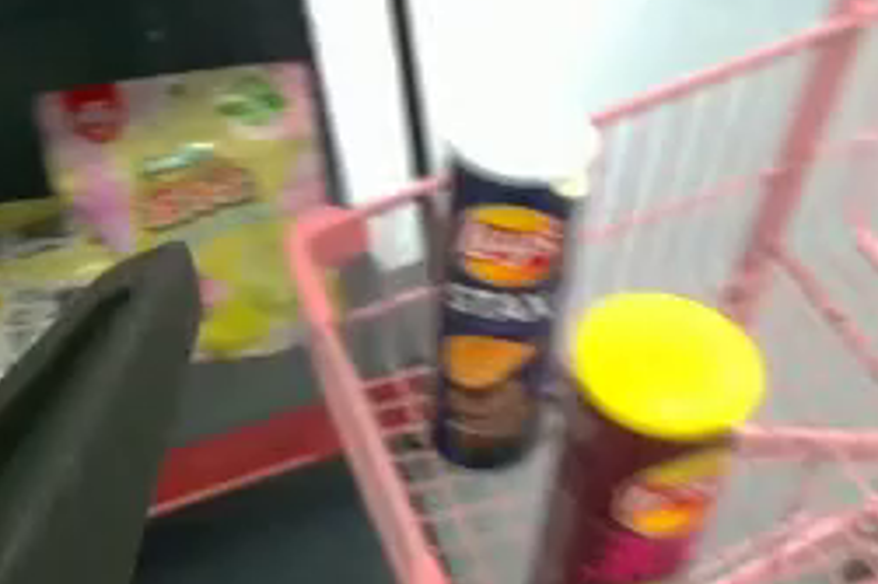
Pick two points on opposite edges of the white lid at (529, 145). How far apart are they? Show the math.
Real size ≈ 6.4 cm
Edges: (452, 145), (596, 145)
Apparent size = 596 - 452 = 144 px
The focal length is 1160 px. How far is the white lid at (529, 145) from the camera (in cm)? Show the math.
Distance = focal length · real size / apparent size = 1160 · 6.4 / 144 = 51.6 cm
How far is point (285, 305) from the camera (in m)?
0.808
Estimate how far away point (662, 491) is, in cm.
42.2
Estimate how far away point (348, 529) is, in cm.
116.5
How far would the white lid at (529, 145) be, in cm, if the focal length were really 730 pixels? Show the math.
Distance = focal length · real size / apparent size = 730 · 6.4 / 144 = 32.4 cm
